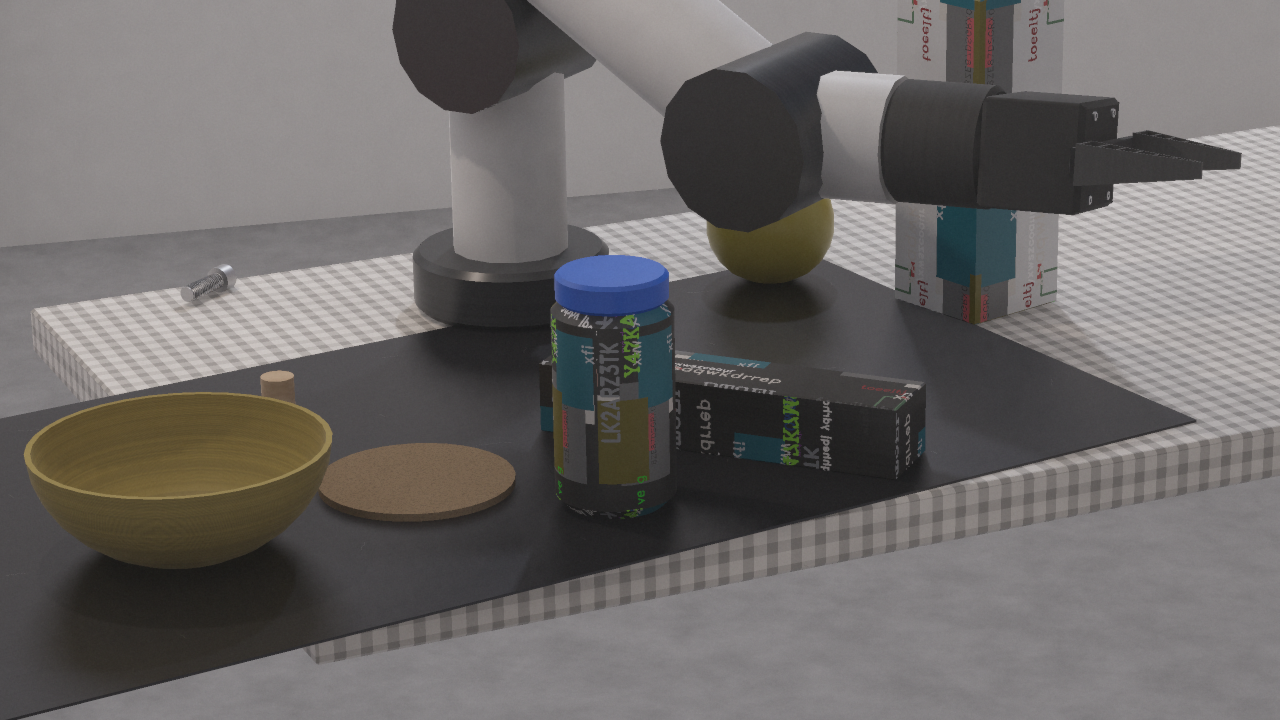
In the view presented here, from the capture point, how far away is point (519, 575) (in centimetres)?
157.3

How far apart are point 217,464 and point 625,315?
0.746 ft

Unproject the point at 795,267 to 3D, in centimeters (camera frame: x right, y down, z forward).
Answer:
(9.3, -5.5, 197.3)

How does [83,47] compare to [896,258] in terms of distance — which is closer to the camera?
[896,258]

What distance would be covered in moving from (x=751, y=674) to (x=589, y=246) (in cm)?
164.8

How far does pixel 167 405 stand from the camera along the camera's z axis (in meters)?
1.668

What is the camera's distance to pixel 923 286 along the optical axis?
194.3cm

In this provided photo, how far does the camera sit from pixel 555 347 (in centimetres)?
162.4

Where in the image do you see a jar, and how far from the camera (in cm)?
(613,386), 161.1 cm

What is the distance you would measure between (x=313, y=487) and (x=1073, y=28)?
3.987 meters

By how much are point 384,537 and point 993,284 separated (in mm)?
462

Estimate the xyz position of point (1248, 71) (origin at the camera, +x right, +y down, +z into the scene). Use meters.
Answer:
(1.019, -0.483, 5.533)

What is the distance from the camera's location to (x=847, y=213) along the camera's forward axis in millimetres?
2141

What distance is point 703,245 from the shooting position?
207.9cm

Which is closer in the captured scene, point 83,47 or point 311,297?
point 311,297

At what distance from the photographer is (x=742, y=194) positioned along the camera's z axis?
5.753 ft

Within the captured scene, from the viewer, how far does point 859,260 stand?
6.706ft

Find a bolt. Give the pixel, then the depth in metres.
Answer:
(211, 283), 1.990 metres
